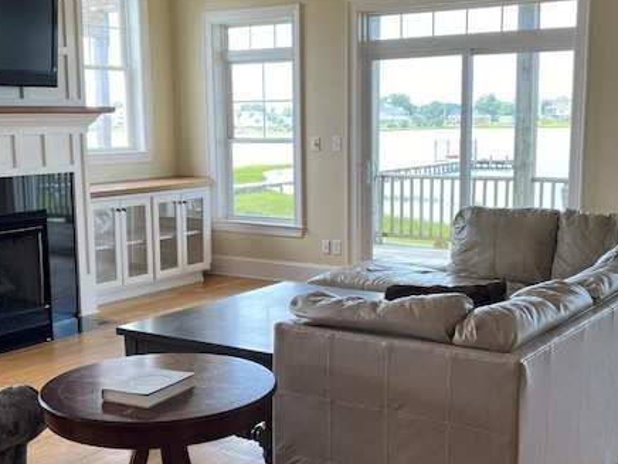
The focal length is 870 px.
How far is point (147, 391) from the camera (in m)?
2.311
